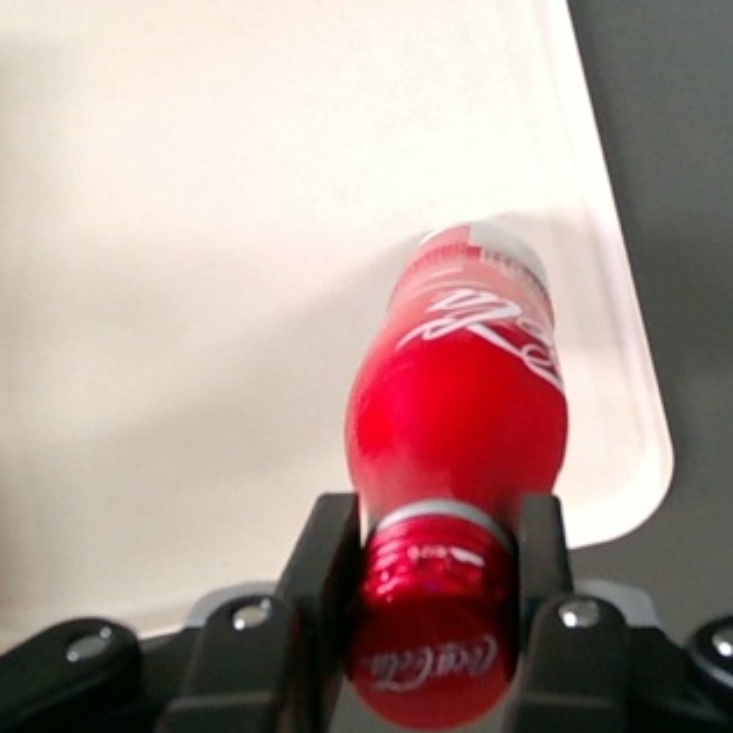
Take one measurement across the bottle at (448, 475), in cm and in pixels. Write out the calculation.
Real span ≈ 4.1 cm
Opposite edges: (352, 475), (554, 475)
Span in the image = 554 − 352 = 202 px
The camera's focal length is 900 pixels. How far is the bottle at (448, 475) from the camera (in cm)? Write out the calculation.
Depth = focal length × real span ÷ span in the image = 900 × 4.1 ÷ 202 = 18.3 cm
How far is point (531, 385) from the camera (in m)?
0.19
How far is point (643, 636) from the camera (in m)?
0.11
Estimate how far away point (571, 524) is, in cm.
35.6
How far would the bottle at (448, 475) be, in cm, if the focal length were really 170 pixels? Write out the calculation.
Depth = focal length × real span ÷ span in the image = 170 × 4.1 ÷ 202 = 3.5 cm
